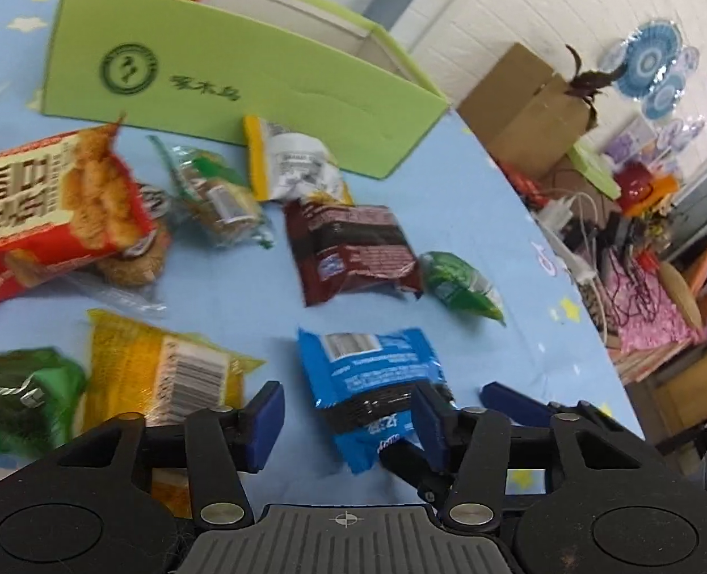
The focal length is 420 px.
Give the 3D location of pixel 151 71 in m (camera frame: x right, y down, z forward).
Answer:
(-0.119, -0.127, 0.206)

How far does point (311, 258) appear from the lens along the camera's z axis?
0.241 m

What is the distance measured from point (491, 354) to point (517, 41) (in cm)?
86.6

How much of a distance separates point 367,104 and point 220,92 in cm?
10.5

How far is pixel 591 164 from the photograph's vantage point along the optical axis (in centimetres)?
102.2

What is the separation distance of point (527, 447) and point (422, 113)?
27.5cm

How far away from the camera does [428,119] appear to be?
313 mm

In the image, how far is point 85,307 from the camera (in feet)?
0.514

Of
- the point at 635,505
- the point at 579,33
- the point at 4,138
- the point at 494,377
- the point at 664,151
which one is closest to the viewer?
the point at 635,505

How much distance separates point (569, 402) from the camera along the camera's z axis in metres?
0.334

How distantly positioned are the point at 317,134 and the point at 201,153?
12.4 centimetres

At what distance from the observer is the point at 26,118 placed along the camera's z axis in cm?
18.6

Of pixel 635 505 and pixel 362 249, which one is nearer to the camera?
pixel 635 505

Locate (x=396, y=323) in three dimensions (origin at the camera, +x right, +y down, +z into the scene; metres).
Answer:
(0.027, 0.022, 0.264)

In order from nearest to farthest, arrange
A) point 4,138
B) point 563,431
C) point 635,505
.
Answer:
point 635,505 → point 563,431 → point 4,138

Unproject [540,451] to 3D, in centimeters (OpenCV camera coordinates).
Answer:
(4.6, 4.0, 9.1)

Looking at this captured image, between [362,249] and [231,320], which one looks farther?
[362,249]

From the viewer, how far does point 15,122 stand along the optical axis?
0.587 ft

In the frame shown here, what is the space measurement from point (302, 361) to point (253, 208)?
81mm

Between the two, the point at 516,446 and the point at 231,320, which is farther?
the point at 231,320

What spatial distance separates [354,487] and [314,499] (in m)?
0.023

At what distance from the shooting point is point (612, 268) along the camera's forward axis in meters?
0.913

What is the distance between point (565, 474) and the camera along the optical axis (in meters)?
0.068
